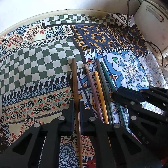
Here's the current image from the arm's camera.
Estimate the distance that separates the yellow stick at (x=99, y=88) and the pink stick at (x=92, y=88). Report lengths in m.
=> 0.013m
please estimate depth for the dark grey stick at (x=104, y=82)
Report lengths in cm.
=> 14.5cm
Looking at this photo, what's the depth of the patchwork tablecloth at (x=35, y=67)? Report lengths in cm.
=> 12.8cm
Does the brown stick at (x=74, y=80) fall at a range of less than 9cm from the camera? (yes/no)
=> no
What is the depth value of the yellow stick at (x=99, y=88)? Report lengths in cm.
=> 14.0cm
